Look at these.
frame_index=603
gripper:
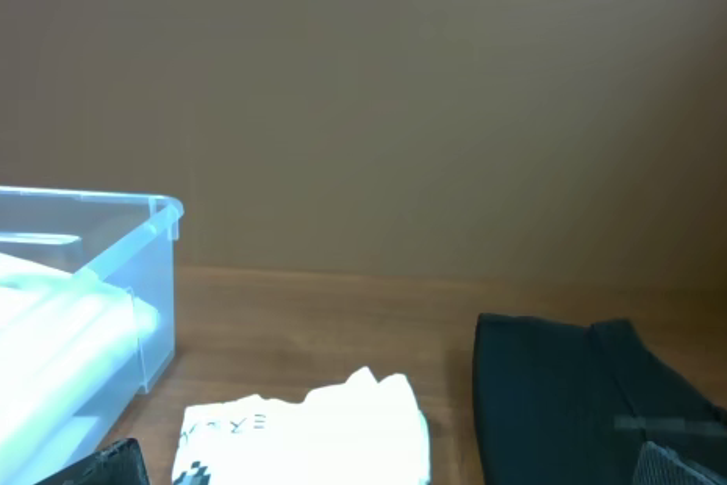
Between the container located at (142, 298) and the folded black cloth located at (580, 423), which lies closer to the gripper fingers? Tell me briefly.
The folded black cloth is the nearer one.

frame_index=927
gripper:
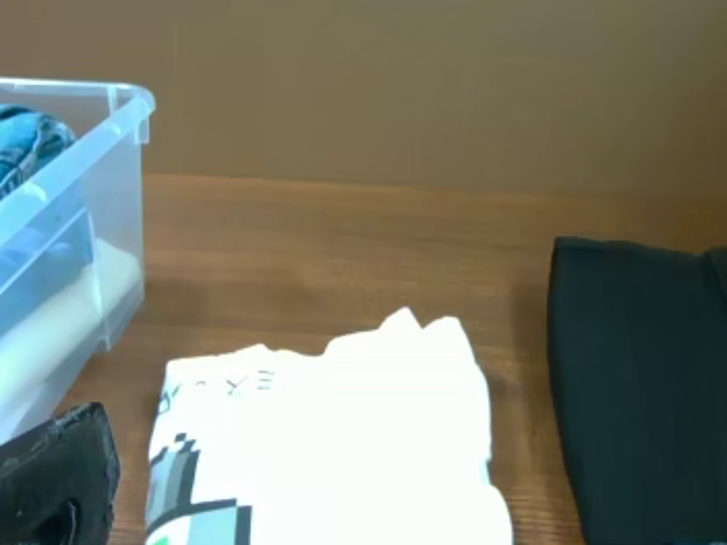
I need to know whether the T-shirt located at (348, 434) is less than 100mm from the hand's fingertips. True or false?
False

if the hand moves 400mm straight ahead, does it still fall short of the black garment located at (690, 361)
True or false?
False

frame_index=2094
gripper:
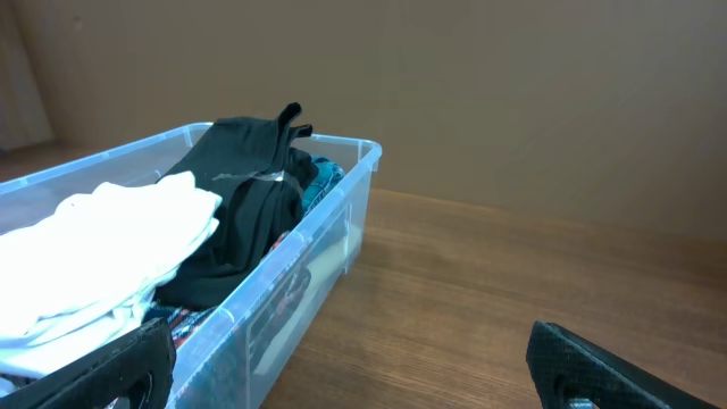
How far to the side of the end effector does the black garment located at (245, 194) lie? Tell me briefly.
That's 101mm left.

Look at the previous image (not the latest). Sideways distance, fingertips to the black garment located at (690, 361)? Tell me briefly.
About 123mm right.

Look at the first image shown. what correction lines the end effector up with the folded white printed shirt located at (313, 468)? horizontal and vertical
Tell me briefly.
Adjust 54mm left and 155mm down.

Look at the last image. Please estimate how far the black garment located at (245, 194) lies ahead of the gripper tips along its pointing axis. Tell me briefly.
About 224mm along the axis.

